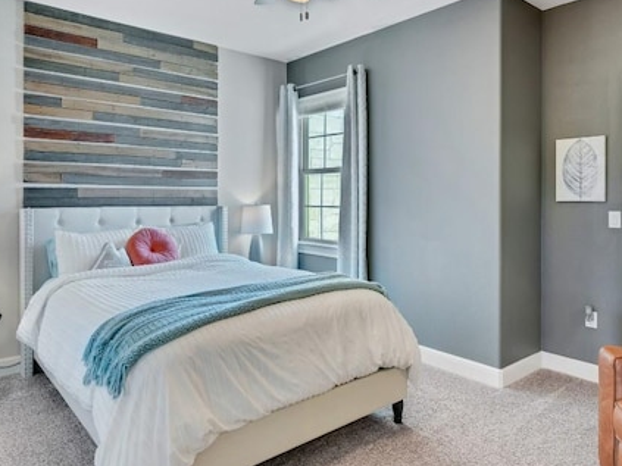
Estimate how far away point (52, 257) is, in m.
3.369
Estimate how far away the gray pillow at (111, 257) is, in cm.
329.5
